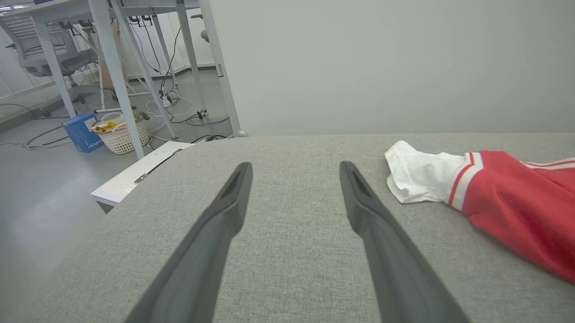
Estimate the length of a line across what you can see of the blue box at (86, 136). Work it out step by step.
True size ≈ 21.7 cm
Opposite edges: (76, 116), (93, 150)
Apparent size = √((93 − 76)² + (150 − 116)²) = 38 px
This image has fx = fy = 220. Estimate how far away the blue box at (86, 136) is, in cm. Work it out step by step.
Distance from the camera = focal length × true size ÷ apparent size = 220 × 21.7 ÷ 38 = 125.6 cm
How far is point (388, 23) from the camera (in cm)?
47.7
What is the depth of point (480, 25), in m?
0.442
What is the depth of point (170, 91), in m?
2.202
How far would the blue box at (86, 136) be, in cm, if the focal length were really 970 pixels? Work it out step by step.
Distance from the camera = focal length × true size ÷ apparent size = 970 × 21.7 ÷ 38 = 553.9 cm
